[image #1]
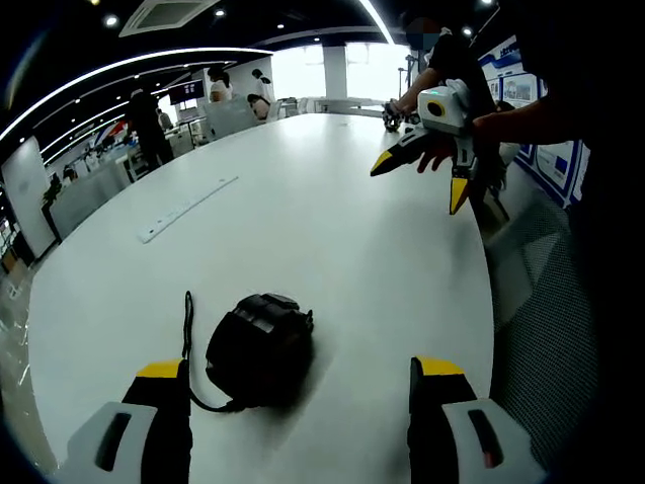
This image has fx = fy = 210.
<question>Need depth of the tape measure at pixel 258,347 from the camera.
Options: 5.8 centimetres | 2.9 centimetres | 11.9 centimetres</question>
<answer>11.9 centimetres</answer>
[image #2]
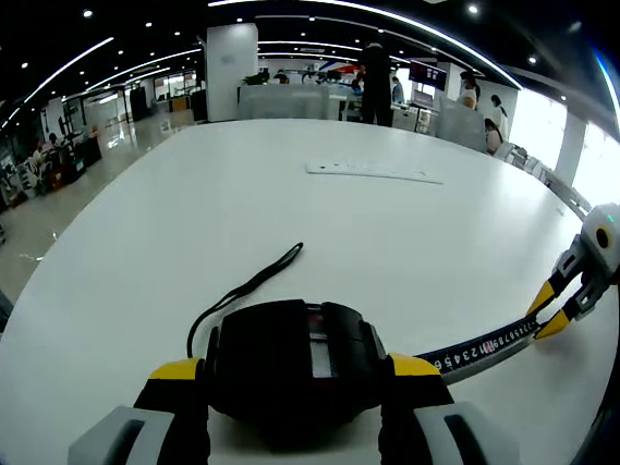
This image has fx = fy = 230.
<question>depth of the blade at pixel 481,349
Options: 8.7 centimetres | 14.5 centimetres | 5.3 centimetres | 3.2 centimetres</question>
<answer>14.5 centimetres</answer>
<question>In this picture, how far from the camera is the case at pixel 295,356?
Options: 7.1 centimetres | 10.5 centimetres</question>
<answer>7.1 centimetres</answer>
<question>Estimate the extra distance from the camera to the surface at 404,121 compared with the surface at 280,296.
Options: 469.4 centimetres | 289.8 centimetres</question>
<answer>289.8 centimetres</answer>
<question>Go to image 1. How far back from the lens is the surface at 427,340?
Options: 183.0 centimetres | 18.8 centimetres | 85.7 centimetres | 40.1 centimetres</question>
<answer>18.8 centimetres</answer>
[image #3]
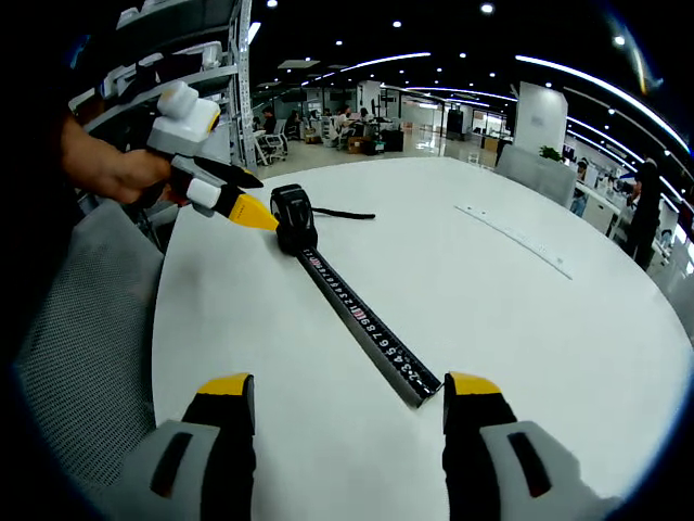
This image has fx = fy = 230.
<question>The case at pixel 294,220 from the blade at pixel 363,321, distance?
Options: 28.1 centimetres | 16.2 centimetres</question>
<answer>16.2 centimetres</answer>
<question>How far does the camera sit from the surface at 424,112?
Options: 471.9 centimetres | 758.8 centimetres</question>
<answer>471.9 centimetres</answer>
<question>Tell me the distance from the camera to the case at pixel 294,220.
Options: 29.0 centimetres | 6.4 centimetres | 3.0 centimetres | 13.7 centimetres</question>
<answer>29.0 centimetres</answer>
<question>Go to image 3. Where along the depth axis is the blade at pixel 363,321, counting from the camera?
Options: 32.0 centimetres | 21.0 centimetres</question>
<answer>21.0 centimetres</answer>
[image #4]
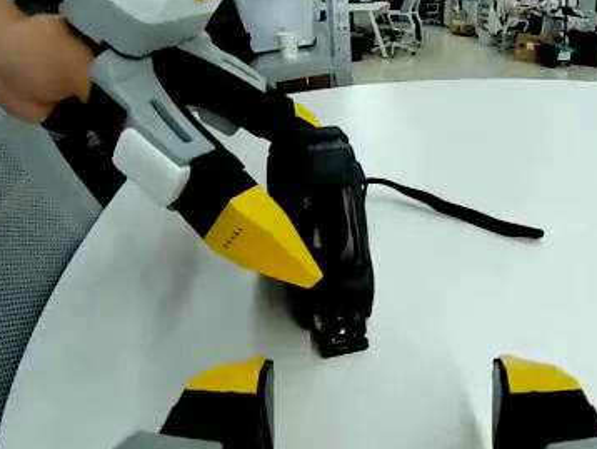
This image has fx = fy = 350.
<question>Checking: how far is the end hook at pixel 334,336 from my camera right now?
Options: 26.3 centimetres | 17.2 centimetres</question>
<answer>17.2 centimetres</answer>
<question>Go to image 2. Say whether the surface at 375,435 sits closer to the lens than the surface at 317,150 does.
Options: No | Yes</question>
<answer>Yes</answer>
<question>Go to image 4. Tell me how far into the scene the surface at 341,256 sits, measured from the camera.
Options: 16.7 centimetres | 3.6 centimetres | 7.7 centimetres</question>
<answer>16.7 centimetres</answer>
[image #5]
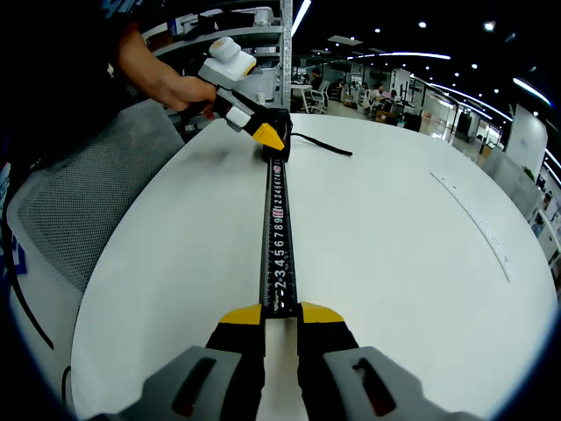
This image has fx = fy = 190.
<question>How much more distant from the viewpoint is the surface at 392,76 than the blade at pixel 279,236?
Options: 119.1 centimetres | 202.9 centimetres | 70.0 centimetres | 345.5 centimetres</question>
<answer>345.5 centimetres</answer>
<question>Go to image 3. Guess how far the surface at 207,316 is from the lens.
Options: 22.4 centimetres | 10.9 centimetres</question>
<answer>22.4 centimetres</answer>
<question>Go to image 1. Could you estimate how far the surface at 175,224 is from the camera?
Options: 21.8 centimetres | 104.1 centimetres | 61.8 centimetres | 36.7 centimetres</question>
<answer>36.7 centimetres</answer>
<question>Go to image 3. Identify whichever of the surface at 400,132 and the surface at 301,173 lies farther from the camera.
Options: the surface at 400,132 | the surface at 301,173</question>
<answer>the surface at 400,132</answer>
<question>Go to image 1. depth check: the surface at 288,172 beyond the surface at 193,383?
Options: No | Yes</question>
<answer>Yes</answer>
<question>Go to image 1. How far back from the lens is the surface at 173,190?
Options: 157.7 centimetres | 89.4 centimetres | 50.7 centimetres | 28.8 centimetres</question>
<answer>50.7 centimetres</answer>
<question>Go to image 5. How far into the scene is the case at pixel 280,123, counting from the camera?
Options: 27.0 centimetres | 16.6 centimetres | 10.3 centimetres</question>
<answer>27.0 centimetres</answer>
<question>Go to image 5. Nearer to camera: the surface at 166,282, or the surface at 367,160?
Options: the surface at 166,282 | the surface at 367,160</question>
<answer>the surface at 166,282</answer>
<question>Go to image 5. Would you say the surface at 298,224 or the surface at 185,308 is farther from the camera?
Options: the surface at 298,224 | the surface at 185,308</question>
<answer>the surface at 298,224</answer>
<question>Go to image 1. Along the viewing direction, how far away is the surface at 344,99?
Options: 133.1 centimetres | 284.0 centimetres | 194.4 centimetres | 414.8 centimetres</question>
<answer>414.8 centimetres</answer>
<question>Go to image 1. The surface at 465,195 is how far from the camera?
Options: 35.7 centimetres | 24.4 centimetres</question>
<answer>24.4 centimetres</answer>
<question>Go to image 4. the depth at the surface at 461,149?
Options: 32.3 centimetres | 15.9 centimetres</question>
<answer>32.3 centimetres</answer>
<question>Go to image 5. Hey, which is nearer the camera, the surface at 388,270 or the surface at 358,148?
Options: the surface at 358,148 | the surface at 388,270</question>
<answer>the surface at 388,270</answer>
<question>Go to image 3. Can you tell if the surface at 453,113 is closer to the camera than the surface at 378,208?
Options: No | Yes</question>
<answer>No</answer>
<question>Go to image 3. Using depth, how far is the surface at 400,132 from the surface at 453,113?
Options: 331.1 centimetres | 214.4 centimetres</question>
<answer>214.4 centimetres</answer>
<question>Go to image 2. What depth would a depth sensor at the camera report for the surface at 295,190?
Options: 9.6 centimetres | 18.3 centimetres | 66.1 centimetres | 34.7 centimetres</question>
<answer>34.7 centimetres</answer>
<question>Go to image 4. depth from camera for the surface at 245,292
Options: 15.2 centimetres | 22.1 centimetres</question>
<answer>22.1 centimetres</answer>
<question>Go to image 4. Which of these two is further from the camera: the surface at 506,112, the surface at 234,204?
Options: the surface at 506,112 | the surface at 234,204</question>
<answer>the surface at 506,112</answer>
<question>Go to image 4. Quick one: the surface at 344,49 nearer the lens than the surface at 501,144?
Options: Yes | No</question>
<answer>No</answer>
